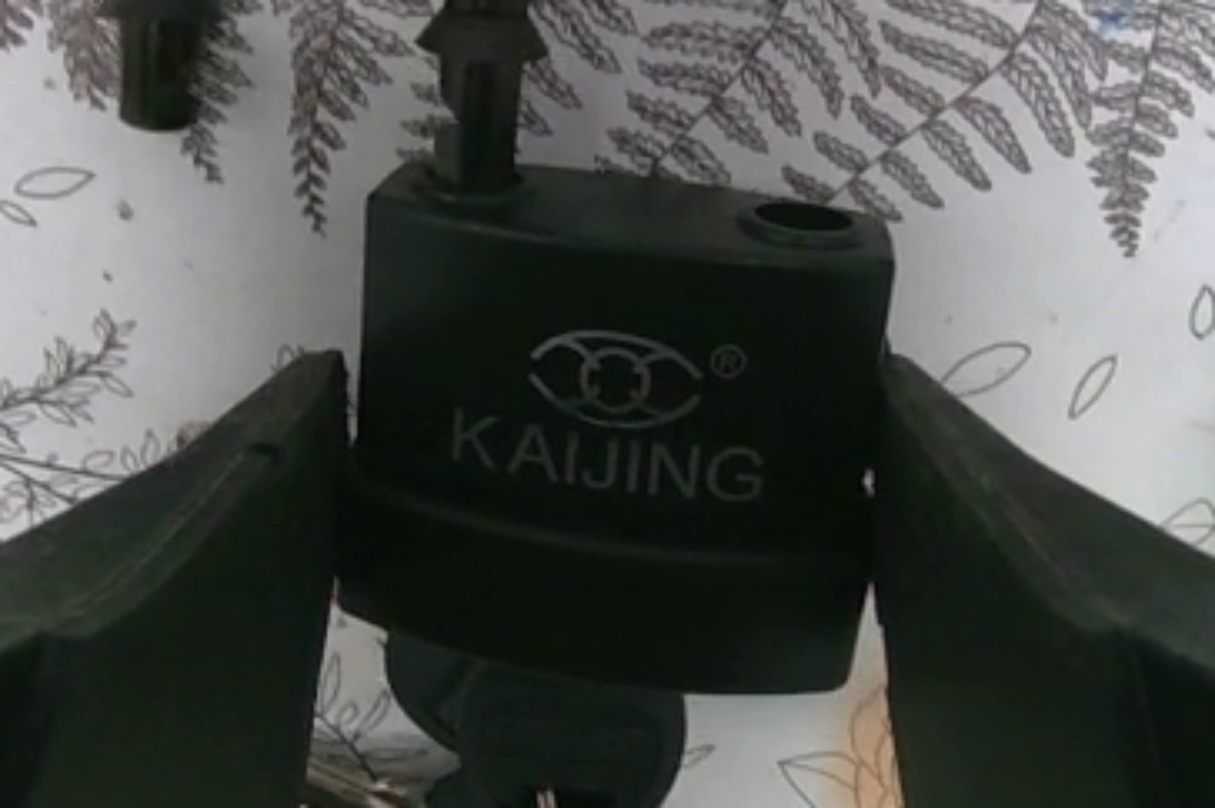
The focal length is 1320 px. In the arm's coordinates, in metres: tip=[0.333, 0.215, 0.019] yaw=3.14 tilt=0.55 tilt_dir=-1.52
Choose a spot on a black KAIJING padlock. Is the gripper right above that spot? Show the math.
Black KAIJING padlock: at (615, 412)
Spot straight below the gripper: (609, 387)
Offset right in the image ≈ 0.002 m
Offset up in the image ≈ 0.007 m
Image right, in the arm's axes = (cos(yaw), sin(yaw)) = (cos(3.14), sin(3.14)) = (-1.000, 0.002)
Image up, in the arm's axes = (-sin(yaw), cos(yaw)) = (-0.002, -1.000)
Move = offset right · image right + offset up · image up = 0.002 · (-1.000, 0.002) + 0.007 · (-0.002, -1.000) = (-0.002, -0.007) m
Goal = tip + move = (0.333, 0.215) + (-0.002, -0.007) = (0.331, 0.208) m
Length of the move = √((-0.002)² + (-0.007)²) = 0.007 m
Lined up (within 0.02 m)? 0.007 < 0.02, so yes
